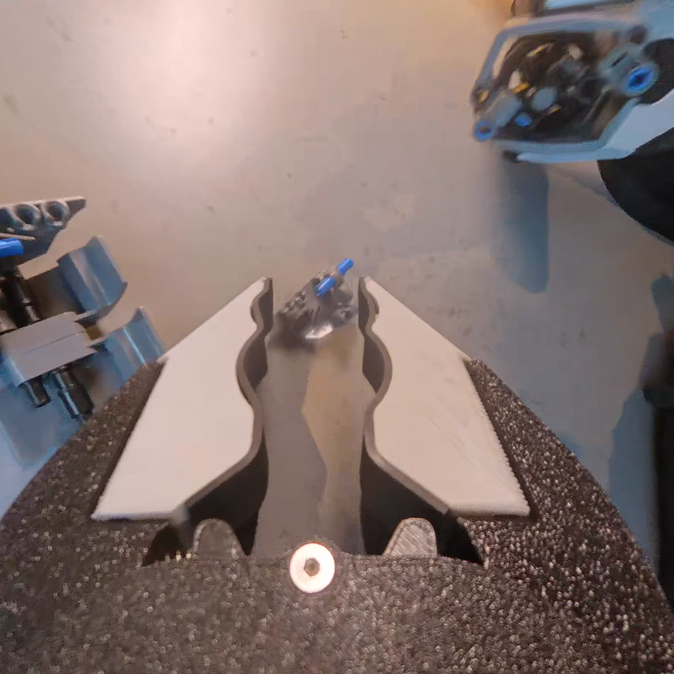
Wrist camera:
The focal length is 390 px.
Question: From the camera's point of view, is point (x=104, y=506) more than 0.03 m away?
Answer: yes

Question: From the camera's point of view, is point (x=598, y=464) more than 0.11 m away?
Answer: yes

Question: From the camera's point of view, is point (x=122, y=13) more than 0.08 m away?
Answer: yes

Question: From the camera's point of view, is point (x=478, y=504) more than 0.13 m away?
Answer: no

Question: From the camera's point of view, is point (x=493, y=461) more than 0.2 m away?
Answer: no

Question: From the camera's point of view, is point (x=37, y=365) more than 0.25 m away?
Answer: no

